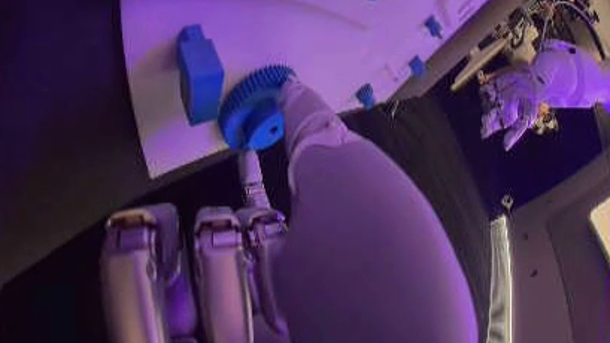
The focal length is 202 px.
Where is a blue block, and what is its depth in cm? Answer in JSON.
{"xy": [200, 73], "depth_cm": 5.7}
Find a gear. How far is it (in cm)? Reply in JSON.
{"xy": [254, 105], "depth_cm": 11.5}
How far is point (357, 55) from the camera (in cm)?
16.2
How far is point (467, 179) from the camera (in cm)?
171.6
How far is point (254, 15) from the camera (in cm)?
7.5
